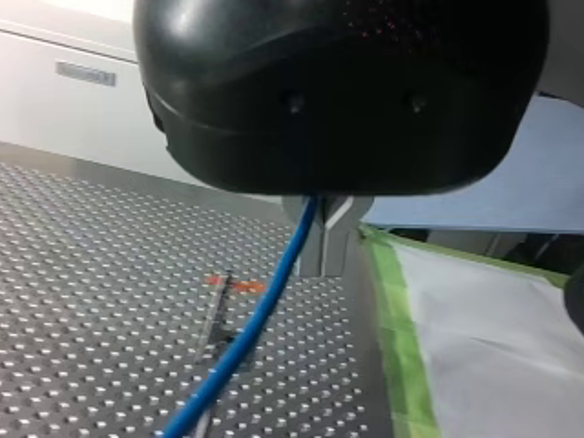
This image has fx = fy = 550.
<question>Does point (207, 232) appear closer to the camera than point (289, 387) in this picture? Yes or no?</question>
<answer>no</answer>
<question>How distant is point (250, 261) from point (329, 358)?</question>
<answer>0.162 m</answer>
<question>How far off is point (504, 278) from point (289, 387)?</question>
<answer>0.433 m</answer>
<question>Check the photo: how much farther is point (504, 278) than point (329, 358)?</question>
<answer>0.262 m</answer>
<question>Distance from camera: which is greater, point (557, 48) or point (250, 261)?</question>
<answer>point (557, 48)</answer>
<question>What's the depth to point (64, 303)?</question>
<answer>0.483 m</answer>
